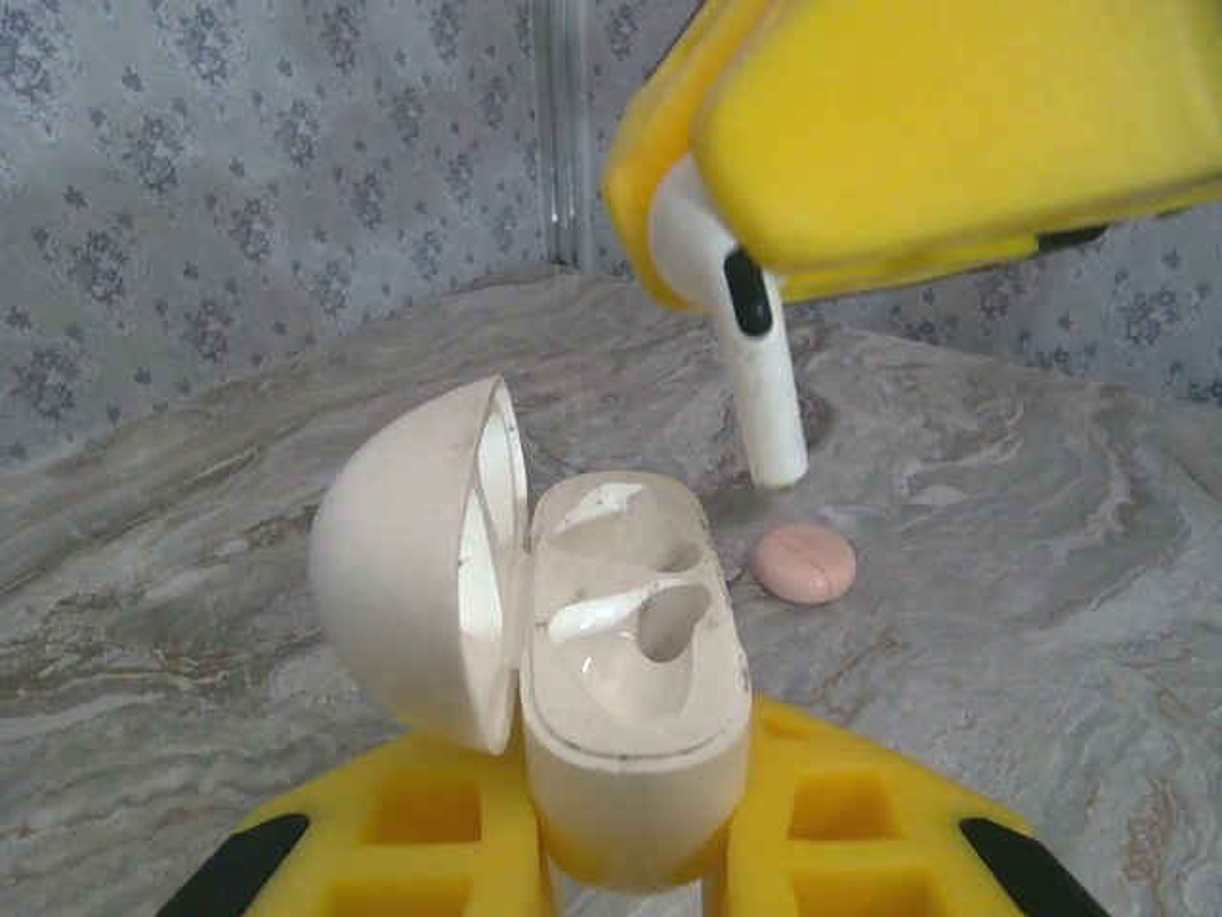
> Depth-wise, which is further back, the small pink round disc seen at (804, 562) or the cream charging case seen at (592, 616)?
small pink round disc
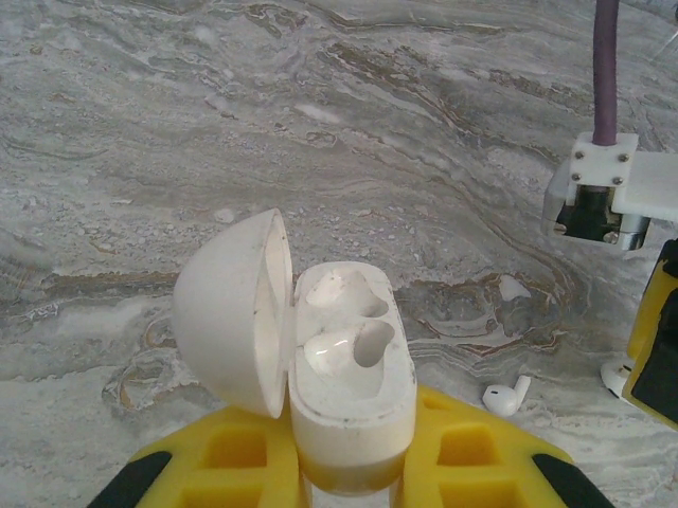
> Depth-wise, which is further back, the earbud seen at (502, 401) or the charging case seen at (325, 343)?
earbud
